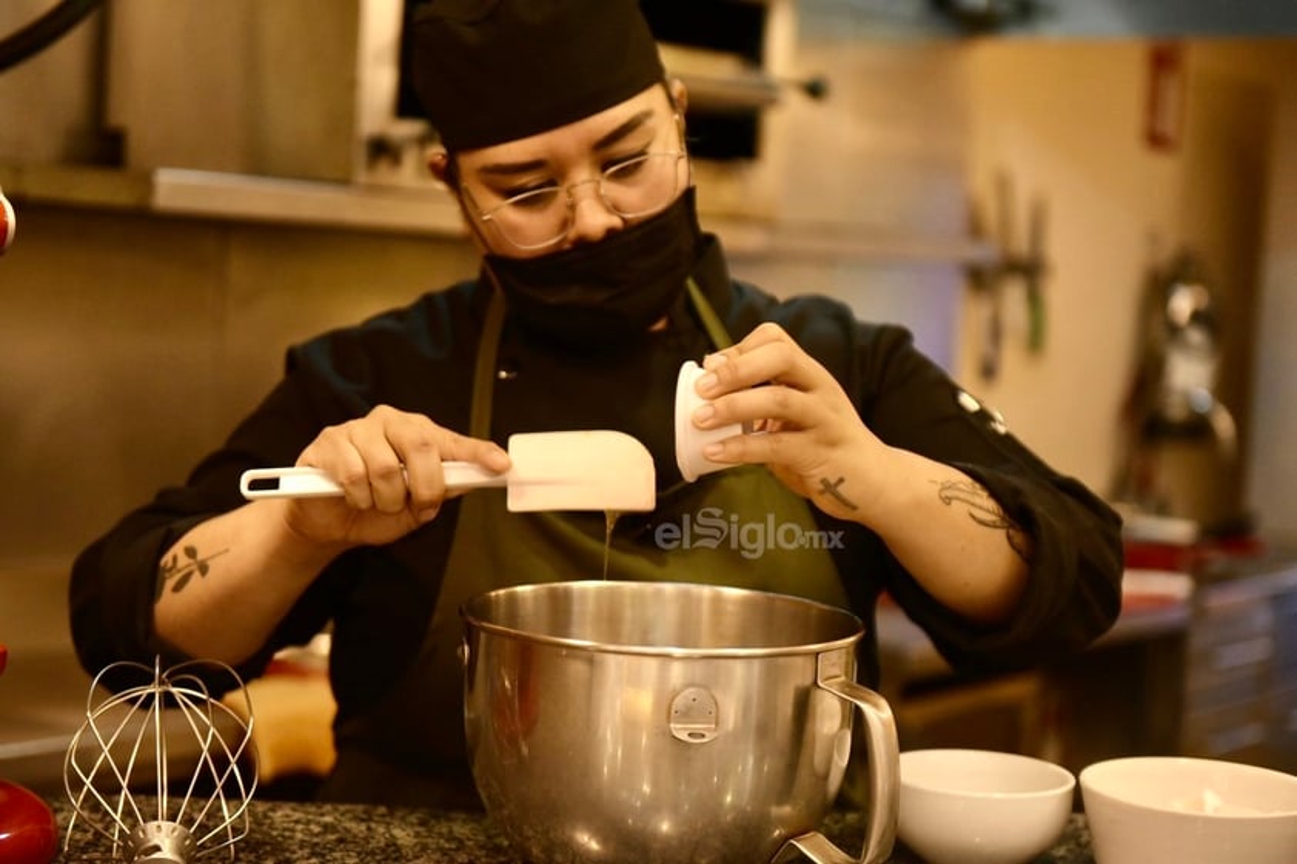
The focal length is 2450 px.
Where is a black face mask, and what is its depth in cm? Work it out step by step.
Pixel: (604, 281)
Edge pixels: (513, 314), (698, 247)
Apparent span = sqrt((698 - 513)^2 + (314 - 247)^2) = 197 px
Actual span: about 13.3 cm
Depth = focal length * actual span / apparent span = 2450 * 13.3 / 197 = 165.4 cm
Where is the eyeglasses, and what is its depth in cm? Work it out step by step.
Pixel: (559, 202)
Edge pixels: (482, 221), (680, 171)
Apparent span = sqrt((680 - 482)^2 + (221 - 171)^2) = 204 px
Actual span: about 13.7 cm
Depth = focal length * actual span / apparent span = 2450 * 13.7 / 204 = 164.5 cm
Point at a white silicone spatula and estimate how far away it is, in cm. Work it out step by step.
Pixel: (526, 479)
Edge pixels: (239, 482), (652, 470)
Apparent span = sqrt((652 - 239)^2 + (482 - 470)^2) = 413 px
Actual span: about 24.4 cm
Depth = focal length * actual span / apparent span = 2450 * 24.4 / 413 = 144.7 cm
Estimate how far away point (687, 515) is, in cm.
166.8
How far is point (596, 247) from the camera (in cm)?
162.9
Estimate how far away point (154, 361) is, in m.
2.27
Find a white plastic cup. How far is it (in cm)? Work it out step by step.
Pixel: (692, 432)
Edge pixels: (686, 361), (701, 475)
Apparent span = sqrt((701 - 686)^2 + (475 - 361)^2) = 115 px
Actual span: about 6.7 cm
Depth = focal length * actual span / apparent span = 2450 * 6.7 / 115 = 142.7 cm
